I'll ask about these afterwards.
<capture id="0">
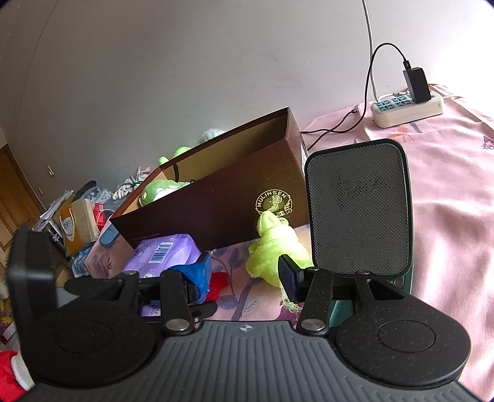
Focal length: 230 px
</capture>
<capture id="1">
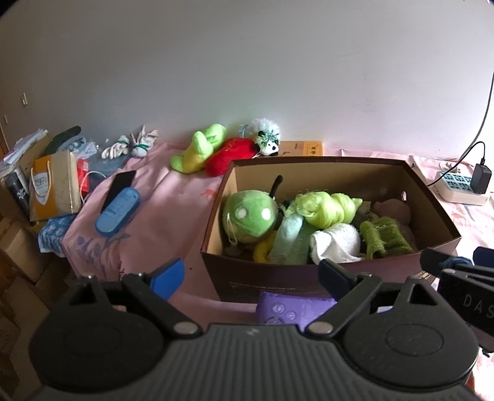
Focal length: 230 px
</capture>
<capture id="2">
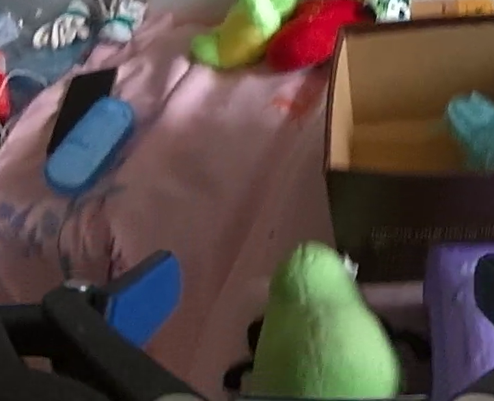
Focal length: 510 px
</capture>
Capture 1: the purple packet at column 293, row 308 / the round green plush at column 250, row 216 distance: 13 centimeters
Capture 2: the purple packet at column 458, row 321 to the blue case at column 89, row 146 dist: 44 centimeters
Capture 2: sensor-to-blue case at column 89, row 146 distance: 56 centimeters
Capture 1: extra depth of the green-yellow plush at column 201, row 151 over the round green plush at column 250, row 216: 27 centimeters
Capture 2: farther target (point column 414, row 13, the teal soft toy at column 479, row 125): point column 414, row 13
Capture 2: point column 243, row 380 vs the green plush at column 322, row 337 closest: the green plush at column 322, row 337
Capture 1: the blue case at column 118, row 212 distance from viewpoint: 47 centimeters
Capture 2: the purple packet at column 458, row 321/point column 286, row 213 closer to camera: the purple packet at column 458, row 321
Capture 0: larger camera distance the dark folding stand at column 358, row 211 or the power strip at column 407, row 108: the power strip
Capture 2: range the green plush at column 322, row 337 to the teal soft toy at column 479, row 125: 24 centimeters
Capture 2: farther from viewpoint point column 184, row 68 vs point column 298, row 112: point column 184, row 68
